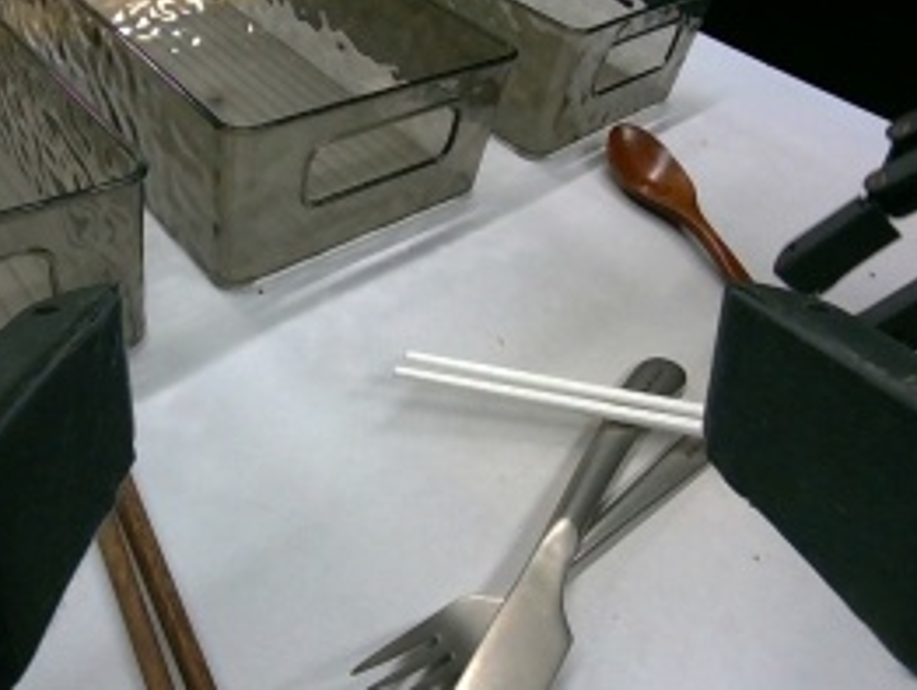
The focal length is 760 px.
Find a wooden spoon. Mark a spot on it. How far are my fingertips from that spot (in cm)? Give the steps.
Where the fingertips would meet: pixel (429, 313), depth ≈ 11.2 cm
Wooden spoon: pixel (645, 173), depth ≈ 39.3 cm
Forward = object depth - fingertip depth = 39.3 - 11.2 = 28.1 cm
Right of the fingertips ≈ 14.0 cm
Down from the fingertips ≈ -5.6 cm
Distance = sqrt(forward^2 + right^2 + down^2) = sqrt(28.1^2 + 14.0^2 + (-5.6)^2) = 31.9 cm
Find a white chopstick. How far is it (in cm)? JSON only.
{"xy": [642, 418], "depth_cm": 27.9}
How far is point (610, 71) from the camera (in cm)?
41.3
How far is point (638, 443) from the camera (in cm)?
27.8
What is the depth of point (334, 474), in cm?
25.0
